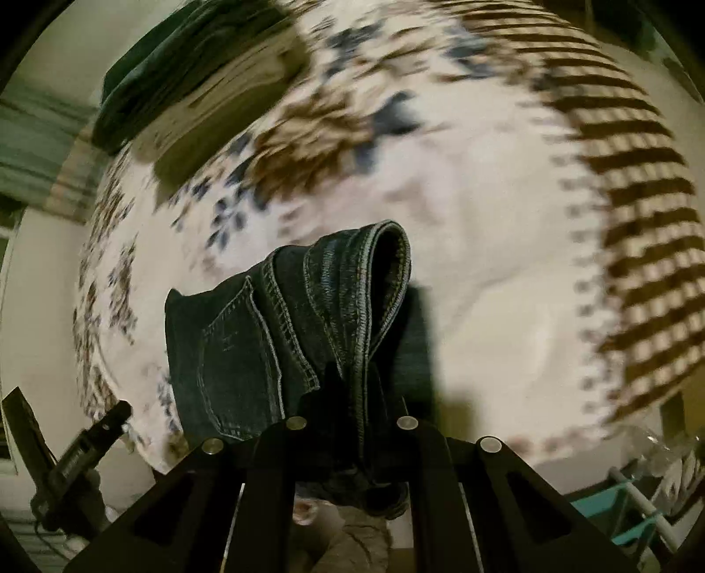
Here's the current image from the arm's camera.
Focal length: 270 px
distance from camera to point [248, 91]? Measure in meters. Roughly 0.263 m.
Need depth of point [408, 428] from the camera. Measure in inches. About 2.9 in from the camera.
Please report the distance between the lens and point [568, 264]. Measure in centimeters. Estimated at 14.1 cm.
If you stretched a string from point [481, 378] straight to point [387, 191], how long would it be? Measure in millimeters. I'd say 150 mm.
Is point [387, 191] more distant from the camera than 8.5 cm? yes
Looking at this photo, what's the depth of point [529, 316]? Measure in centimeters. About 14.9 cm from the camera.
